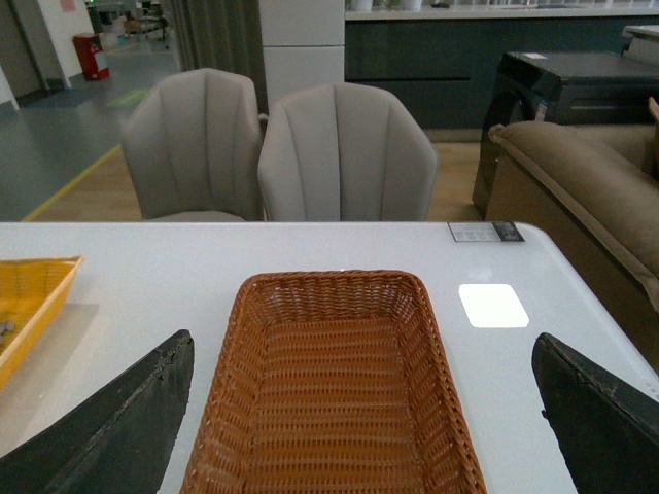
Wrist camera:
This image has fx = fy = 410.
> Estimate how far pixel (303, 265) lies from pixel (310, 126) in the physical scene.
About 44.7 cm
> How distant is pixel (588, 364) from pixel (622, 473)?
About 2.0 cm
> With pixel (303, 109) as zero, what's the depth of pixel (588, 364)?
About -91.7 cm
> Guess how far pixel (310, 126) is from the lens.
About 100.8 cm
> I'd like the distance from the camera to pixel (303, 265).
About 71.0 cm
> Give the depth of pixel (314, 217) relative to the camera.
About 109.6 cm
